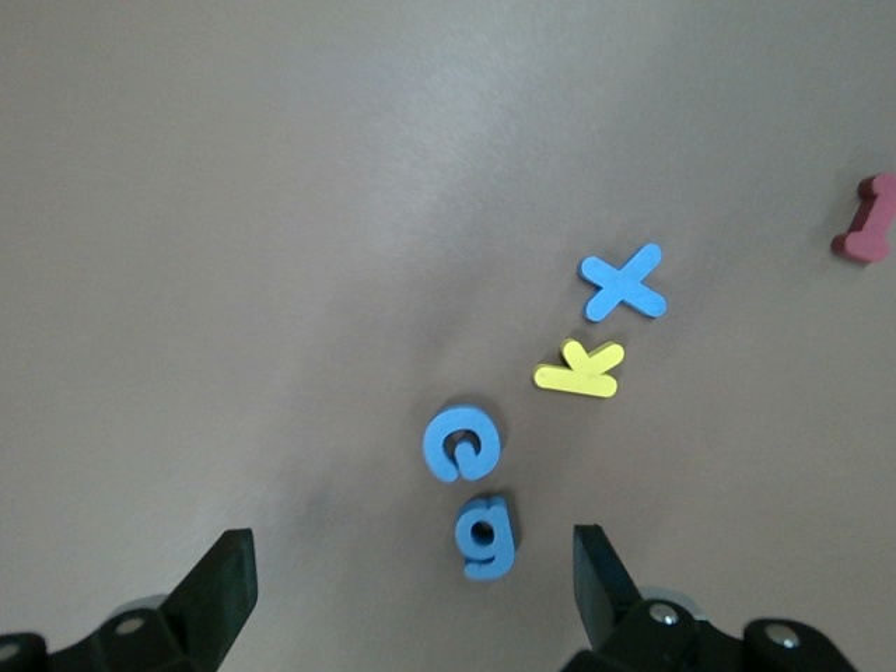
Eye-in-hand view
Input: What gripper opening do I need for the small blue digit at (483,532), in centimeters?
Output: 2.3 cm
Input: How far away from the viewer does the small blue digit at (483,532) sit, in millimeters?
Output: 236 mm
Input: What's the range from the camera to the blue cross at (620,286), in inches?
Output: 8.4 in
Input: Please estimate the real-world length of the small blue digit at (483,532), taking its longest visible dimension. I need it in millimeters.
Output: 36 mm
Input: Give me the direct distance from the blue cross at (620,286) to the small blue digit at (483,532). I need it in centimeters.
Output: 12.0 cm
